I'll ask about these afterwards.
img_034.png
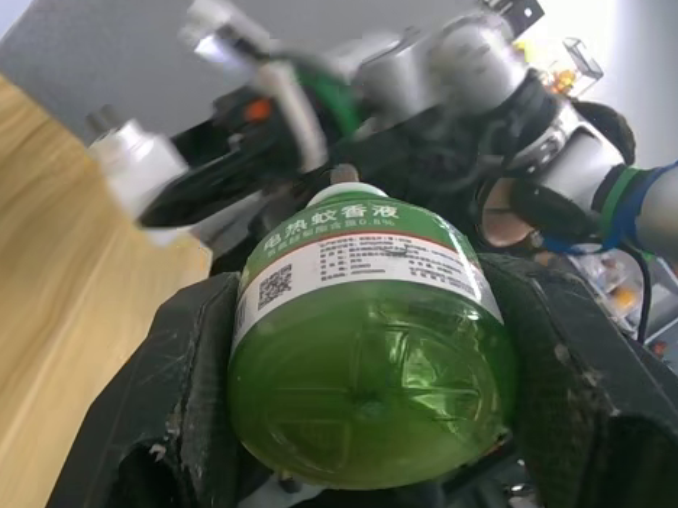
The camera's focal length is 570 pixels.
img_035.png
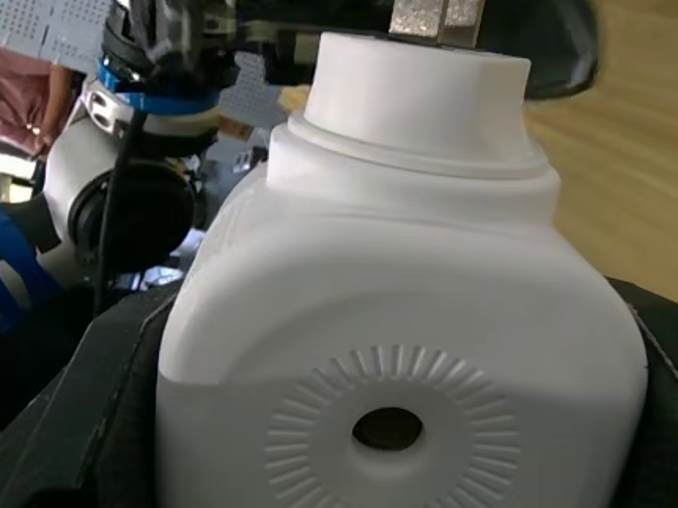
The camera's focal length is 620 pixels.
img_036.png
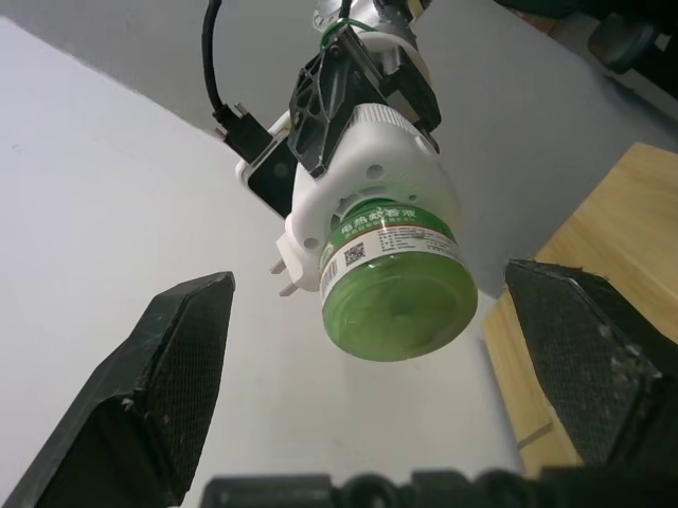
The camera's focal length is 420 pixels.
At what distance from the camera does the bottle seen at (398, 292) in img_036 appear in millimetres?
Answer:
107 mm.
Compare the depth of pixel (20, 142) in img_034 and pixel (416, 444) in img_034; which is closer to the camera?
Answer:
Pixel (416, 444) in img_034.
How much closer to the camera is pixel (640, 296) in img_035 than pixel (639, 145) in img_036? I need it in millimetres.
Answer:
402 mm.
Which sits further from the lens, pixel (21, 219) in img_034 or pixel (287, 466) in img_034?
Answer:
Pixel (21, 219) in img_034.
